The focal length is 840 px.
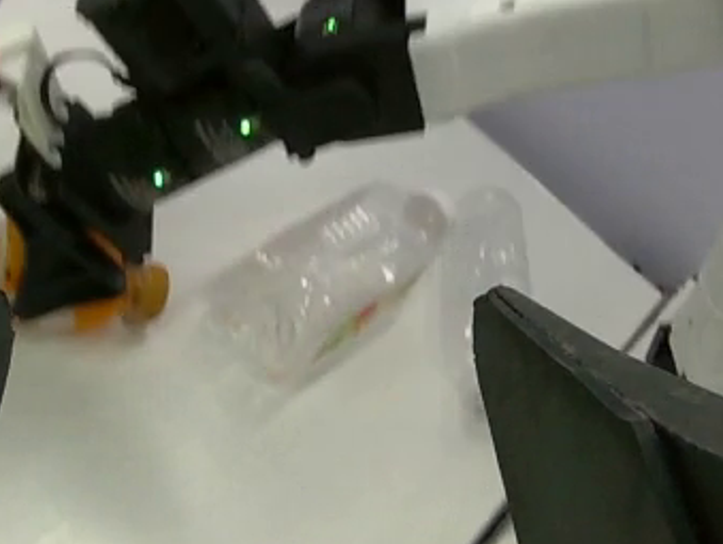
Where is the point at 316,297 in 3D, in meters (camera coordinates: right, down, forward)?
(-0.031, 0.017, 0.573)

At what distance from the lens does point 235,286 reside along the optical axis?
56.5cm

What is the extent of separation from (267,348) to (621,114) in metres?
0.499

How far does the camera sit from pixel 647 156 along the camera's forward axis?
2.880 ft

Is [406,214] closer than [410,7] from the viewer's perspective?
No

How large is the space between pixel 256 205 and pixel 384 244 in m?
0.121

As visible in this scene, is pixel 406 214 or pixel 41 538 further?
pixel 406 214

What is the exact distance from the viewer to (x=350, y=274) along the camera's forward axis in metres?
0.597

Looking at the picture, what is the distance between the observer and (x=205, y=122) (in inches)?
16.15

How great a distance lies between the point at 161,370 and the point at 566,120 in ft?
1.814

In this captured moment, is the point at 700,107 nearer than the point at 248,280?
No

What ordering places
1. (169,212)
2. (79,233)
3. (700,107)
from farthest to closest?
(700,107), (169,212), (79,233)

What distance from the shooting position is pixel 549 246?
0.837m

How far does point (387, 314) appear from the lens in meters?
0.681

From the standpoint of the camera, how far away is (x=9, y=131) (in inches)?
23.90

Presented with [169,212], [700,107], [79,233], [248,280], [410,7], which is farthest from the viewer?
[700,107]

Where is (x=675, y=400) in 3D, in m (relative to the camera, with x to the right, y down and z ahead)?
(0.033, 0.013, 0.093)

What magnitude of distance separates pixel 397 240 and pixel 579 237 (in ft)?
0.983

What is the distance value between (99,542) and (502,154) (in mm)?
595

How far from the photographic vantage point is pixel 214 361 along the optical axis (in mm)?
575

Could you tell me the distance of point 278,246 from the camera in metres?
0.588

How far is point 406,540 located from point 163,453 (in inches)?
6.69

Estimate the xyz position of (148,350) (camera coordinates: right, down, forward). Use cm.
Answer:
(-14.3, 5.2, 55.4)
